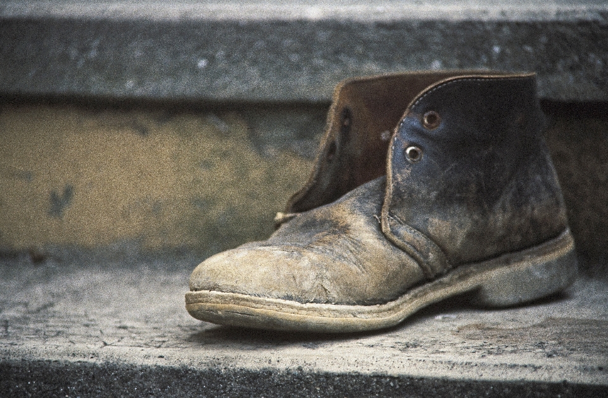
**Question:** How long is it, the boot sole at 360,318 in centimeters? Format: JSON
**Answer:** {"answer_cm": 27.3}

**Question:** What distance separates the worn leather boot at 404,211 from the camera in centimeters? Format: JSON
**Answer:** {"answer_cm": 61.7}

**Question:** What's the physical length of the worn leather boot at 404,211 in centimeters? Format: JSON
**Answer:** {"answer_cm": 27.7}

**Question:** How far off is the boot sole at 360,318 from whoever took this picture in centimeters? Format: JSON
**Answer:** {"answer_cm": 58.0}

